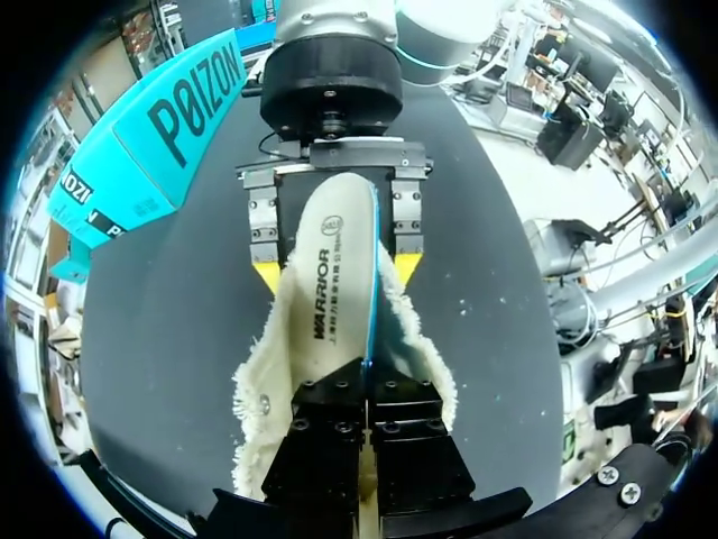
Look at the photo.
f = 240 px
Depth of the spot at pixel column 185, row 400 from the viewer? In millimeters, please. Answer in JSON.
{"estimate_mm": 153}
In this image, which is closer: the spot at pixel column 460, row 104 or the spot at pixel column 386, row 420? Answer in JSON.
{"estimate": "spot at pixel column 386, row 420"}
How far into the scene is the spot at pixel column 339, row 402, counting from the camera? In millimeters, please. Answer in JSON.
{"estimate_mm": 73}
If I'm looking through this camera, how far away is the spot at pixel column 525, row 165? In millimeters, please. Answer in JSON.
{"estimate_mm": 1293}
So how far away from us is the spot at pixel column 273, row 109 in this picture? In millimeters, please. Answer in JSON.
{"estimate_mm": 82}
Estimate the camera's range to the spot at pixel column 259, row 270. In millimeters, please. Answer in JSON.
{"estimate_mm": 152}
